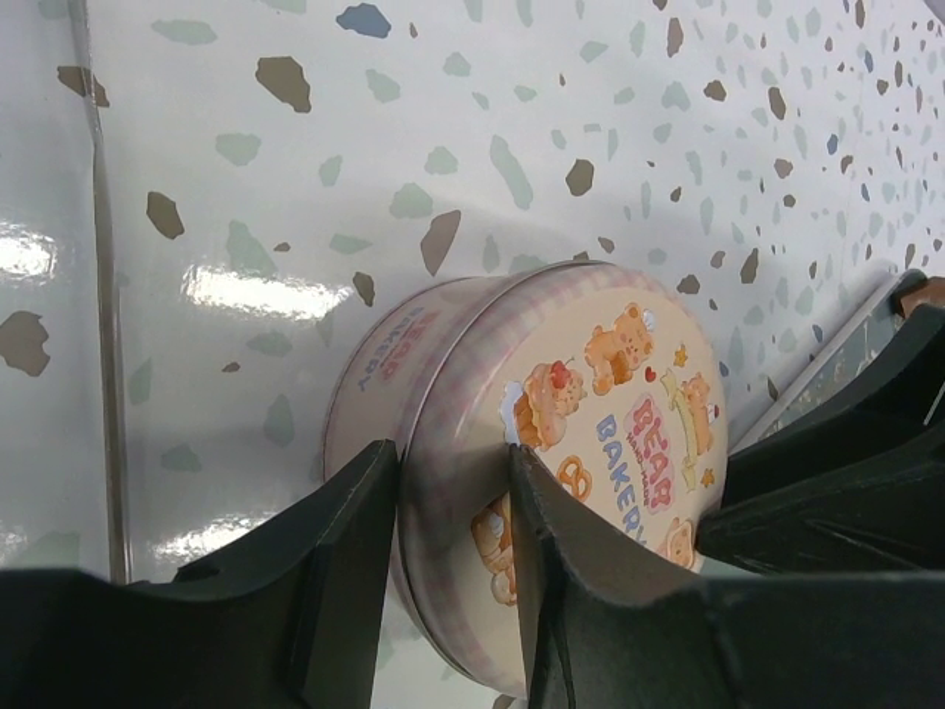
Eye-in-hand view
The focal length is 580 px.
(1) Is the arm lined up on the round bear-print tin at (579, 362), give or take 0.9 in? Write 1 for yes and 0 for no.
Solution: 0
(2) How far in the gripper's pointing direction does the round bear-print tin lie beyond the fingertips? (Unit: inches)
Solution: about 1.0 in
